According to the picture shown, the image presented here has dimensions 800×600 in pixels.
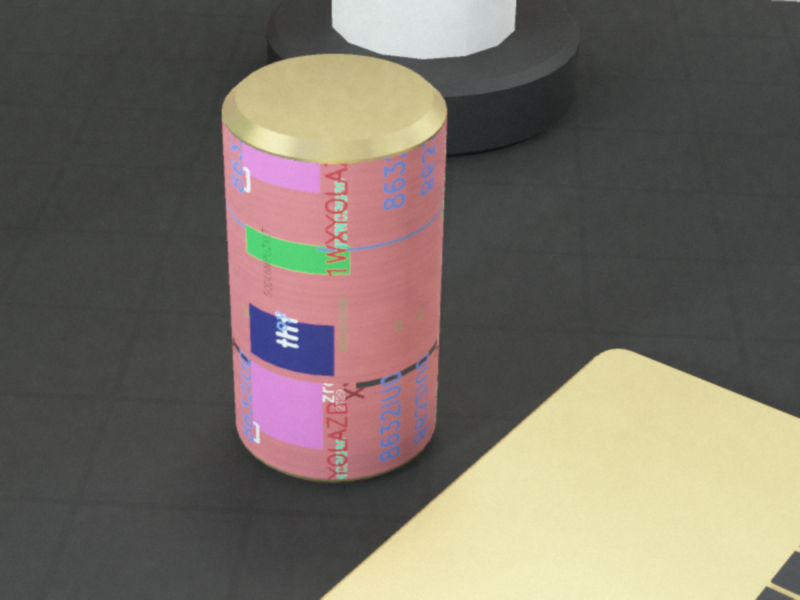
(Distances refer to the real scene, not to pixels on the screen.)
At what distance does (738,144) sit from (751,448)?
23.6 cm

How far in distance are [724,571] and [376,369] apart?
0.388 ft

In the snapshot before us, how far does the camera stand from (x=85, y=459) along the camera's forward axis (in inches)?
20.94

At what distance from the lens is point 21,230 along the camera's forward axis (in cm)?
65.2

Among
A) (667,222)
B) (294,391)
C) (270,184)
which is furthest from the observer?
(667,222)

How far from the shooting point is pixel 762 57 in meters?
0.803

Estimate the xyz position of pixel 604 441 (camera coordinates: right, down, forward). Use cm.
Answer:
(6.5, 4.5, 52.5)

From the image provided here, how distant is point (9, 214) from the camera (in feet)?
2.175

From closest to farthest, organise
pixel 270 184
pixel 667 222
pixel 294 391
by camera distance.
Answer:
pixel 270 184 < pixel 294 391 < pixel 667 222

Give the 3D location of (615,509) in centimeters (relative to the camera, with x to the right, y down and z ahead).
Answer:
(6.5, 6.3, 49.7)

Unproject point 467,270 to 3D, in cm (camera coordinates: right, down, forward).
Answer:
(2.6, -1.1, 63.3)

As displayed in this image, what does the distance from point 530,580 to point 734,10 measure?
1.526 feet

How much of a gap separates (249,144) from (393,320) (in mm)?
70

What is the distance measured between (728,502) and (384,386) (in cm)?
11.0

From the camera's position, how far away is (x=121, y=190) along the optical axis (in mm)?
681

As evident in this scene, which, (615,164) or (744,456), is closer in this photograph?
(744,456)

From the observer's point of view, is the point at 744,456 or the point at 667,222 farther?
the point at 667,222

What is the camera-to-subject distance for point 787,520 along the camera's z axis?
1.621ft

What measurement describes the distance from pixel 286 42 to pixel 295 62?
0.227m

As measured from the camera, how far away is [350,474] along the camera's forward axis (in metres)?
0.517

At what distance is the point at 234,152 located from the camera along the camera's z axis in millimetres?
473

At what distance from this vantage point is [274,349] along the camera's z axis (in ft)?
1.630
